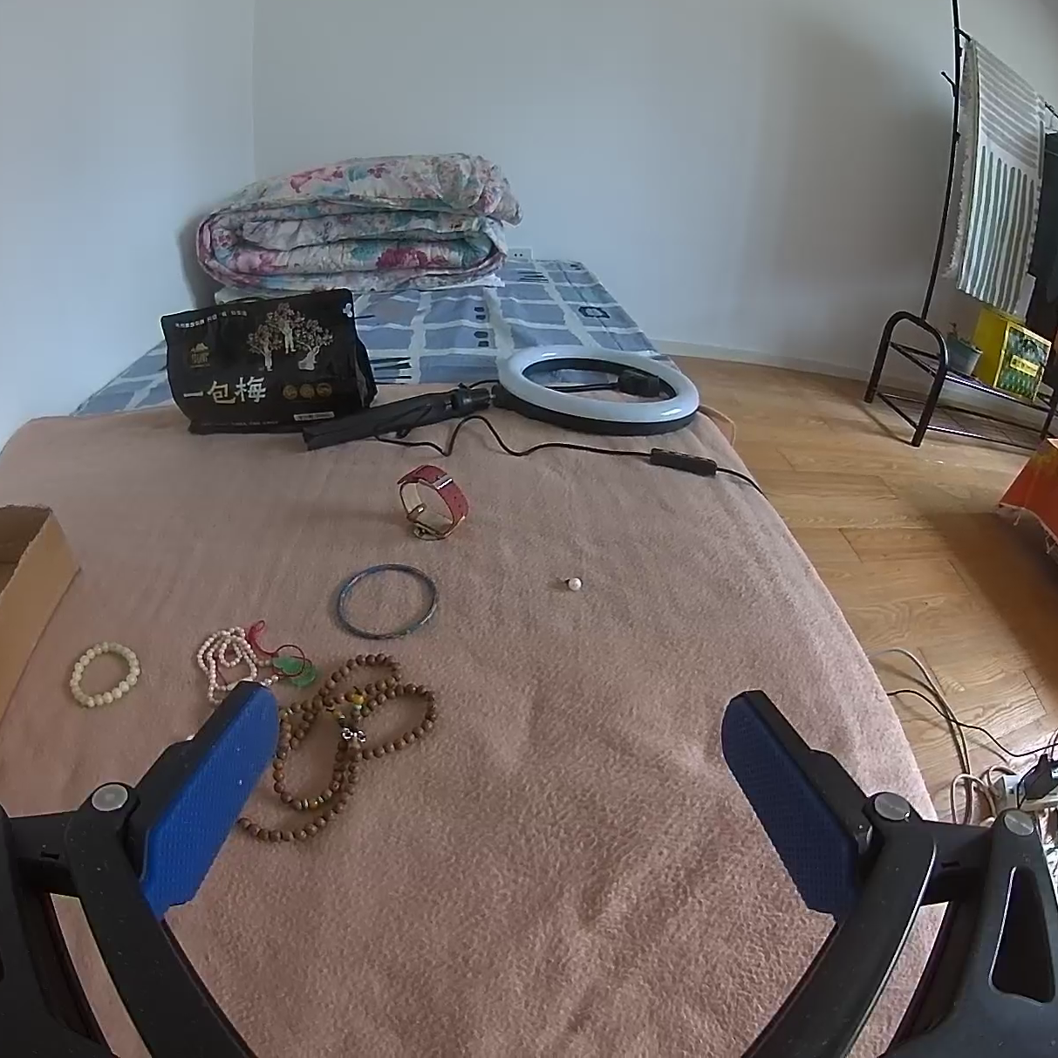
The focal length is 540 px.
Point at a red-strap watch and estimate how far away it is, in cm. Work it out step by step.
Location: (435, 520)
Opposite edges: (419, 466), (448, 534)
Apparent span = √((448 - 419)² + (534 - 466)²) = 74 px
True span ≈ 6.0 cm
Distance from the camera = focal length · true span / apparent span = 540 · 6.0 / 74 = 43.8 cm
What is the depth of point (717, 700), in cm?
30.8
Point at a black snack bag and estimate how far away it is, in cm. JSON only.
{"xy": [255, 363], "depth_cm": 52.2}
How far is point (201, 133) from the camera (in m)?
0.921
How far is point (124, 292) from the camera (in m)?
0.803
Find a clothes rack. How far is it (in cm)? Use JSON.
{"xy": [929, 358], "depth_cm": 132.6}
